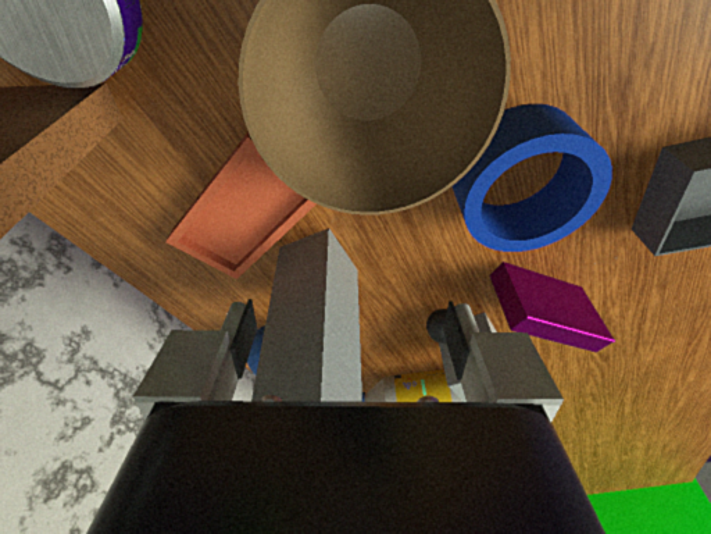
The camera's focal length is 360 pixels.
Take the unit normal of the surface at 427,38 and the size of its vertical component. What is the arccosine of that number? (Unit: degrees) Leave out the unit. 49
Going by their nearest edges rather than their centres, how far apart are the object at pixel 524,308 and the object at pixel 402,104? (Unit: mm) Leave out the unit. 161
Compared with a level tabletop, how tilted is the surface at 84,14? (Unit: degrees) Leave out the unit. 0
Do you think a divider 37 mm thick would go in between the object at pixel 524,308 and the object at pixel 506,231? yes
